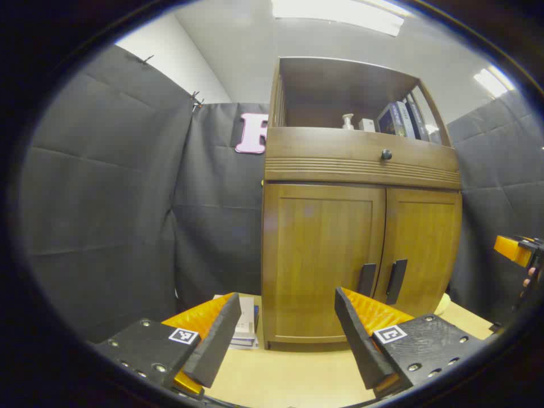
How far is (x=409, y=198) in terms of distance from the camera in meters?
0.365

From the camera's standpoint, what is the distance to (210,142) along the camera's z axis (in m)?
1.049

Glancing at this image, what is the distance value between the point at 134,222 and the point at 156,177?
1.010 ft

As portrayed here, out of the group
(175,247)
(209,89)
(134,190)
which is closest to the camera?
(134,190)

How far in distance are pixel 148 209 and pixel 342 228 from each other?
2.976 feet

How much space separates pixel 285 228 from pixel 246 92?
8.499 ft

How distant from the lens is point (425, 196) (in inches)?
13.99

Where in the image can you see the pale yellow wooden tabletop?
(292,377)

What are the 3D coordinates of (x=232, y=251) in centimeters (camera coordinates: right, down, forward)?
(-22.7, 30.3, 96.6)

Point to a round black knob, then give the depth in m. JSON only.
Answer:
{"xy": [386, 154], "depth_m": 0.357}

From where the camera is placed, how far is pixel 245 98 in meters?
2.287

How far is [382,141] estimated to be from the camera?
37.9 cm

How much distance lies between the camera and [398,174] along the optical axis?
36.5 centimetres

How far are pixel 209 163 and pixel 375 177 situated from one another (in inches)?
36.46

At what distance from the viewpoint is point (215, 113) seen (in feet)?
3.552

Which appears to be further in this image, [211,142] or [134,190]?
[211,142]

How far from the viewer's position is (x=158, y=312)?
66.5cm

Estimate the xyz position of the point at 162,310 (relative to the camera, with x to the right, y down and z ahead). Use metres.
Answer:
(-0.618, 0.653, 0.692)

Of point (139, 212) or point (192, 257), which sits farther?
point (192, 257)
